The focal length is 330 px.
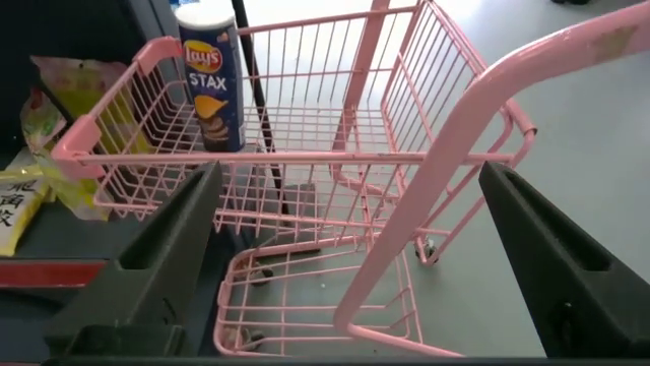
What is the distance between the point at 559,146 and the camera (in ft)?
4.659

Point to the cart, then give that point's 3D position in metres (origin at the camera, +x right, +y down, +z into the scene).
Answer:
[304, 158], at (-0.018, -0.023, 0.301)

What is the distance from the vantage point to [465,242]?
108.2 centimetres

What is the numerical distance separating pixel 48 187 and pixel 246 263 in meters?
0.542

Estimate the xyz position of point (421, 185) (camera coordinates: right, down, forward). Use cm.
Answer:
(8.3, 0.2, 28.0)

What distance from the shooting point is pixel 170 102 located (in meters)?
0.593

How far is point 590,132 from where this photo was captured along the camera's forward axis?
1461mm

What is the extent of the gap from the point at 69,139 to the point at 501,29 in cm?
255.7

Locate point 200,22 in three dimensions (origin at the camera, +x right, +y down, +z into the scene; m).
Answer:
(-0.143, -0.186, 0.383)

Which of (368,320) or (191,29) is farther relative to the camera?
(368,320)

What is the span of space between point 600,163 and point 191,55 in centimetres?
159.6

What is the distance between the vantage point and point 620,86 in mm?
1659

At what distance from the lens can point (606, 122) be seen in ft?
4.913

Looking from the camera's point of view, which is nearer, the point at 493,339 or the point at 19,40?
the point at 19,40

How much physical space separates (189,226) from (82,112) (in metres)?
0.619

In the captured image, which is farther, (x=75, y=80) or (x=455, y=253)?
(x=455, y=253)

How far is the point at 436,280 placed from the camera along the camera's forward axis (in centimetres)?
101.2

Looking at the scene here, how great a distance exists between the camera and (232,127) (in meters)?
0.491
